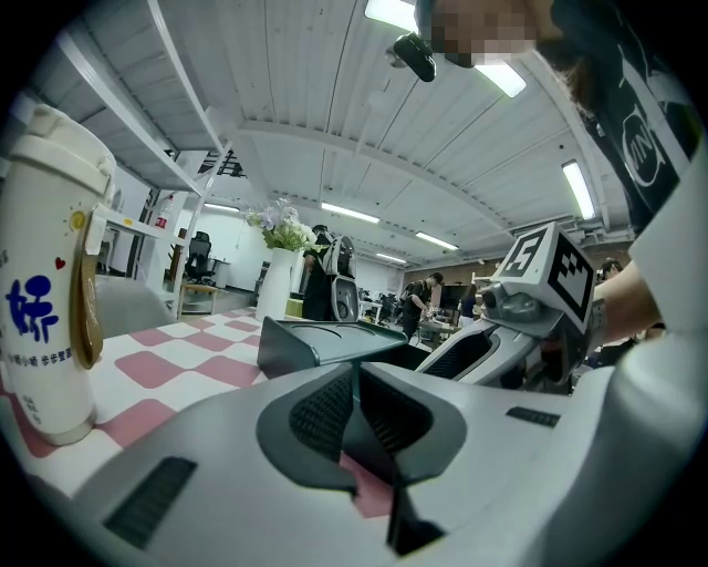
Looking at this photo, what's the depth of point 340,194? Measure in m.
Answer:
Approx. 3.239 m
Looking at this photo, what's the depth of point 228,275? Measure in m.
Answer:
Approx. 3.785 m
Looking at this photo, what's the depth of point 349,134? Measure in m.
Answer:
Approx. 1.761 m
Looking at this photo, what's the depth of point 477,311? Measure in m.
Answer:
Approx. 3.305 m
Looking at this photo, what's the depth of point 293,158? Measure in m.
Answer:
Approx. 2.341 m
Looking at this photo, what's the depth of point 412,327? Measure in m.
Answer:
Approx. 2.615 m
